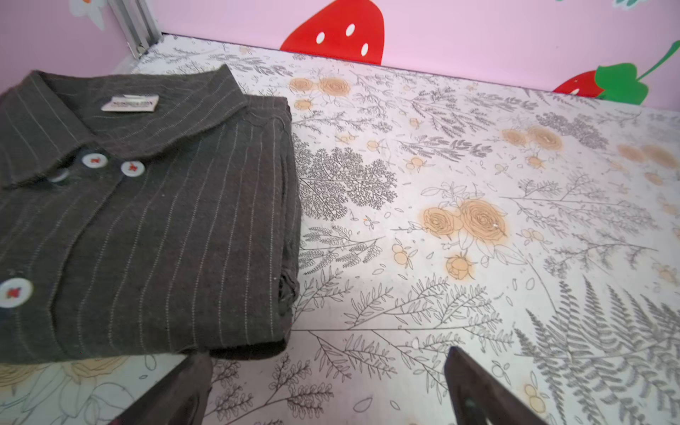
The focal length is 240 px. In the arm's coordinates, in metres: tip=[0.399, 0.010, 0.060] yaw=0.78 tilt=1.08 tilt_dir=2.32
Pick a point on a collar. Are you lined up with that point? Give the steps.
Collar: pixel (53, 118)
Going straight down, the gripper lands at: (322, 373)
Offset right in the picture ≈ -0.185 m
Offset up in the picture ≈ 0.134 m
Picture right, in the arm's axes = (cos(yaw), sin(yaw)) = (cos(0.78), sin(0.78)) = (0.711, 0.703)
Picture up, in the arm's axes = (-sin(yaw), cos(yaw)) = (-0.703, 0.711)
Move = offset right × picture right + offset up × picture up = -0.185 × (0.711, 0.703) + 0.134 × (-0.703, 0.711) = (-0.226, -0.035) m
Goal = tip + move = (0.399, 0.010) + (-0.226, -0.035) = (0.173, -0.025) m
Distance to move = √((-0.226)² + (-0.035)²) = 0.229 m
Lined up (within 0.02 m)? 0.229 ≥ 0.02, so no
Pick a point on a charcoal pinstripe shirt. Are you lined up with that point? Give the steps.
Charcoal pinstripe shirt: pixel (157, 260)
Going straight down, the gripper lands at: (322, 373)
Offset right in the picture ≈ -0.084 m
Offset up in the picture ≈ 0.041 m
Picture right, in the arm's axes = (cos(yaw), sin(yaw)) = (cos(0.78), sin(0.78)) = (0.711, 0.703)
Picture up, in the arm's axes = (-sin(yaw), cos(yaw)) = (-0.703, 0.711)
Move = offset right × picture right + offset up × picture up = -0.084 × (0.711, 0.703) + 0.041 × (-0.703, 0.711) = (-0.089, -0.030) m
Goal = tip + move = (0.399, 0.010) + (-0.089, -0.030) = (0.310, -0.020) m
Distance to move = √((-0.089)² + (-0.030)²) = 0.094 m
Lined up (within 0.02 m)? 0.094 ≥ 0.02, so no
